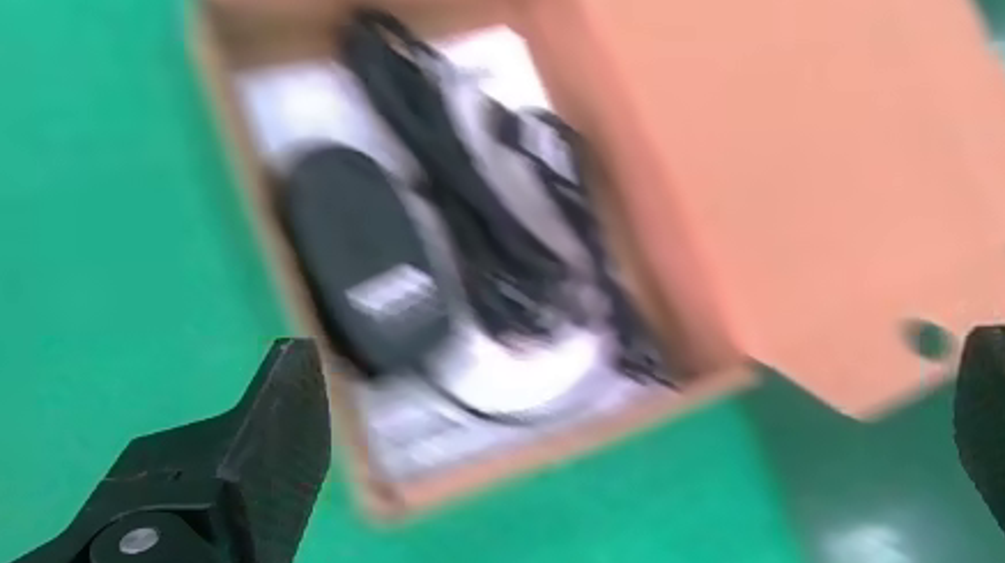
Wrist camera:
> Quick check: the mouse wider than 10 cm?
No
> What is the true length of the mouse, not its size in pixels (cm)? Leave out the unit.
10.7
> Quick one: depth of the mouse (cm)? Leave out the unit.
44.0
